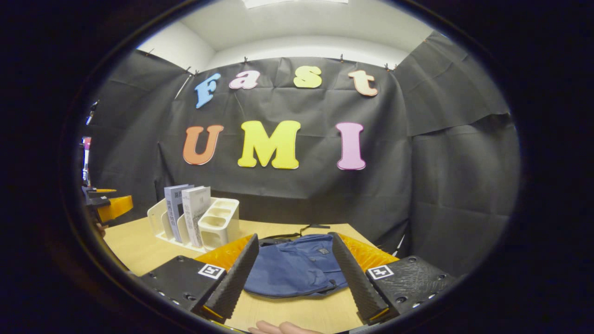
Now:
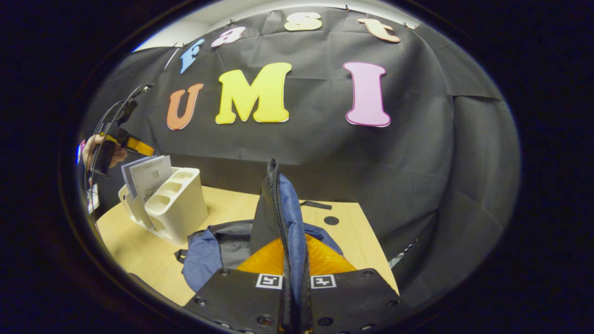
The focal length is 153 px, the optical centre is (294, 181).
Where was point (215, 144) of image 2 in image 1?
[237, 182]
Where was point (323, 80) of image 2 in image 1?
[322, 138]
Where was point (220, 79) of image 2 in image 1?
[242, 126]
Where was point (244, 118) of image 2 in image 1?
[264, 164]
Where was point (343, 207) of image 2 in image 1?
[338, 226]
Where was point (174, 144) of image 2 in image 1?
[193, 177]
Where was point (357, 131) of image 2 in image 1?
[344, 174]
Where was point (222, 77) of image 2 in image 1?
[243, 125]
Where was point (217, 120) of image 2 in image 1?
[239, 163]
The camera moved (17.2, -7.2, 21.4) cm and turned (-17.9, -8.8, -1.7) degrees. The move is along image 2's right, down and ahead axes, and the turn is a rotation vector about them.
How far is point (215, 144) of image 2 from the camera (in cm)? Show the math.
Match in image 1: (237, 182)
Lens distortion: too large to triangulate
Depth ~ 62.2 cm
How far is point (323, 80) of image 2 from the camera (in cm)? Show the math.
Match in image 1: (322, 138)
Lens distortion: too large to triangulate
Depth ~ 44.2 cm
